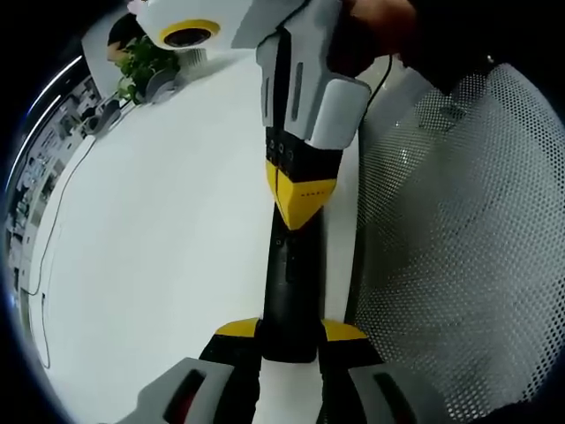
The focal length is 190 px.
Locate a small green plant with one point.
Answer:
(141, 62)

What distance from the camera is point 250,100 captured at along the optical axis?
0.250m

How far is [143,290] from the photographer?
12.8 cm

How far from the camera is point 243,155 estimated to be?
191 millimetres

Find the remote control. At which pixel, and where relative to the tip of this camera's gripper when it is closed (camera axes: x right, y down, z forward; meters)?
[290,283], offset (0.001, -0.012, -0.002)

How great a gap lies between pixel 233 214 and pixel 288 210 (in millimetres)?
74

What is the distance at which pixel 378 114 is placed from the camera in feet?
0.600

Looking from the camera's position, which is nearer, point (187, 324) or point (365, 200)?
point (187, 324)

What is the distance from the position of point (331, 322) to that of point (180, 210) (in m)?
0.166

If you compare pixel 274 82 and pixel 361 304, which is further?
pixel 361 304

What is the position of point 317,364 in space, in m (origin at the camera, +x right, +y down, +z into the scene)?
(0.018, 0.098, 0.106)

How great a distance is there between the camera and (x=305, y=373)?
0.103 meters

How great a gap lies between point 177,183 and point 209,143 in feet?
0.218

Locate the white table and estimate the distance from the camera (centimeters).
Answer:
(159, 238), 15.0 centimeters

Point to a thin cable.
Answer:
(52,229)

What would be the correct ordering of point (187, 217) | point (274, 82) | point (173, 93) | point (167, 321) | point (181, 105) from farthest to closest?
1. point (173, 93)
2. point (181, 105)
3. point (187, 217)
4. point (167, 321)
5. point (274, 82)

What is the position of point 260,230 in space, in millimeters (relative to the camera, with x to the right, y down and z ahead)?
(-25, 3, 153)

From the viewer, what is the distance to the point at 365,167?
184 millimetres

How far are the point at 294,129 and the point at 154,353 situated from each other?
200mm

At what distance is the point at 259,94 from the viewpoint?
259 mm

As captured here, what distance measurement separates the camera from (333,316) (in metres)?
0.122
